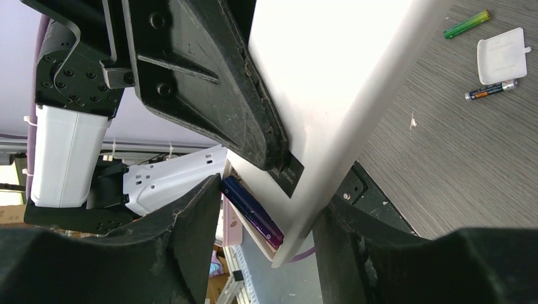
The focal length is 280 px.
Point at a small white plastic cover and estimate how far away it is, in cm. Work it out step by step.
Location: (501, 50)
Endpoints: (498, 34), (508, 79)
Span in pixels = √((508 − 498)² + (79 − 34)²) = 46 px
Actual span ≈ 4.7 cm
Distance = focal length × actual span / span in pixels = 280 × 4.7 / 46 = 28.6 cm
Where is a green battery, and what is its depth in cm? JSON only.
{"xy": [483, 17], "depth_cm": 28.3}
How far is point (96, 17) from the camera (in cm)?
19.7
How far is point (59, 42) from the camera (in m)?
0.193
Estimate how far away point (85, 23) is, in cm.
18.8
